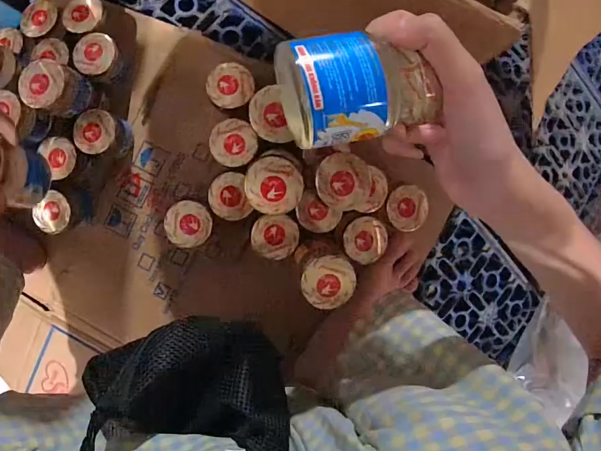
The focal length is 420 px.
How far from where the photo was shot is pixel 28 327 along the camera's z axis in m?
0.468

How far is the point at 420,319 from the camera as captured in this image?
0.341 meters

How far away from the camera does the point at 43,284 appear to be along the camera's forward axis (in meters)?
0.455

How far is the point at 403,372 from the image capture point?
13.13 inches

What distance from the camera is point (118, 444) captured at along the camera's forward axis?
266mm

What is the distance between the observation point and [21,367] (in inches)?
18.55

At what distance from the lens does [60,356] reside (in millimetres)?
469

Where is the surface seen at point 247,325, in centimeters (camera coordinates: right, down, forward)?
(-4.1, 8.0, 32.6)

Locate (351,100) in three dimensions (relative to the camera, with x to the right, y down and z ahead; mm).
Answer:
(23, -51, 169)

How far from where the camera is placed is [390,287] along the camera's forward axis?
0.487 metres

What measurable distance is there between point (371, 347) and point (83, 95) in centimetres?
37.5

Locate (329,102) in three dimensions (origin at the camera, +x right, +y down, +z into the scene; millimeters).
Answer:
(14, -50, 168)

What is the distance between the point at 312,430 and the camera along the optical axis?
0.298 metres

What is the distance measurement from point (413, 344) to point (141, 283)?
0.324 metres

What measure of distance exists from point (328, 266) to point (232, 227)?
0.170 metres
